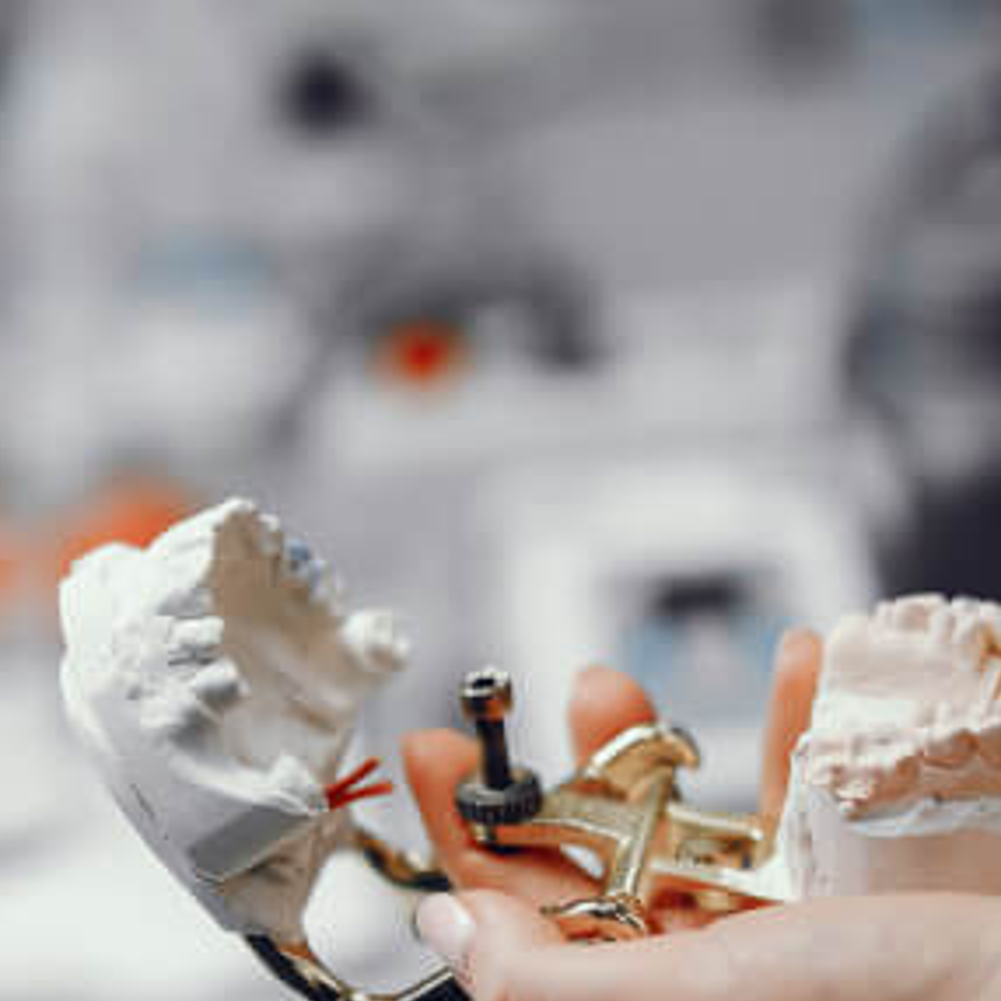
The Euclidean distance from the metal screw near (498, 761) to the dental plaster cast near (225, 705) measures 6 cm.
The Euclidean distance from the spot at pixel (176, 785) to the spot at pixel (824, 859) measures 12 cm.
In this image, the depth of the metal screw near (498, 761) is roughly 53 cm.
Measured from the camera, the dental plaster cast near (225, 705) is 49 cm away.
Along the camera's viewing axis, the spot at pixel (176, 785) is 48 cm out.
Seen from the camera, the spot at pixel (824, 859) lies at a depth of 52 cm.
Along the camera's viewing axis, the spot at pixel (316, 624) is 53 cm out.
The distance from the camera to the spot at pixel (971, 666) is 54 cm.
